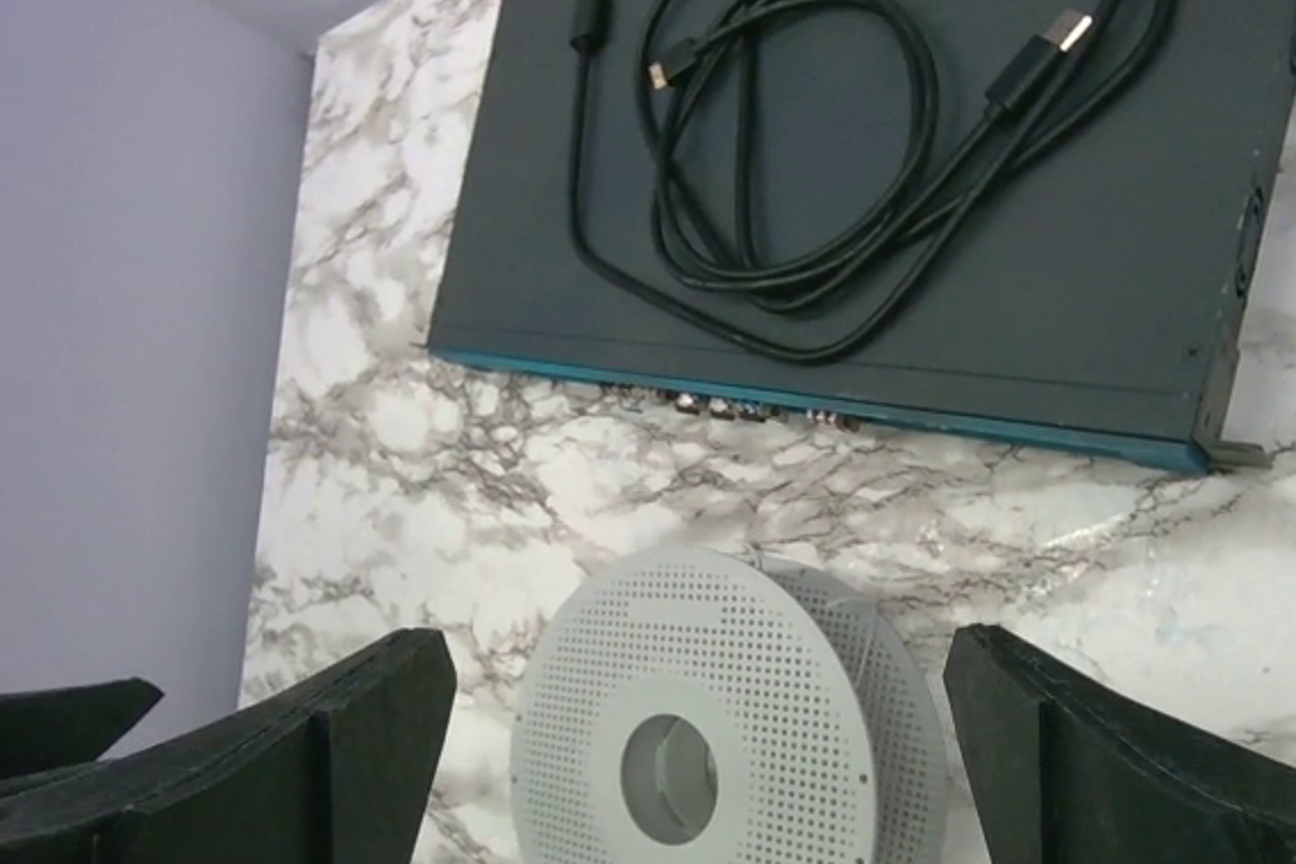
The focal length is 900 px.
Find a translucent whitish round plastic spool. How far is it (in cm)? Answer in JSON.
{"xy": [730, 753], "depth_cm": 36.2}
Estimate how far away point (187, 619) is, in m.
0.748
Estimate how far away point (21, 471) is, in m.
0.659
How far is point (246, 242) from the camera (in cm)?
78.4
